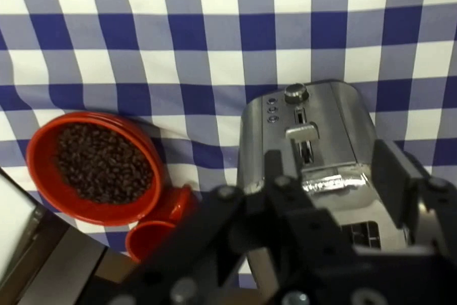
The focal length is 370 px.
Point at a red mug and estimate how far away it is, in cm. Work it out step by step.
Location: (148, 234)
Opposite edges: (127, 250), (190, 187)
Size in pixels = √((190 - 127)² + (250 - 187)²) = 89 px
Actual size ≈ 11.4 cm
Depth = focal length · actual size / size in pixels = 370 · 11.4 / 89 = 47.4 cm
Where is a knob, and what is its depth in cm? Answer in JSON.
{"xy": [296, 93], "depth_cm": 39.6}
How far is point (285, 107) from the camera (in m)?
0.401
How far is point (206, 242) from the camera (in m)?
0.095
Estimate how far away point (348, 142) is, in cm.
32.3
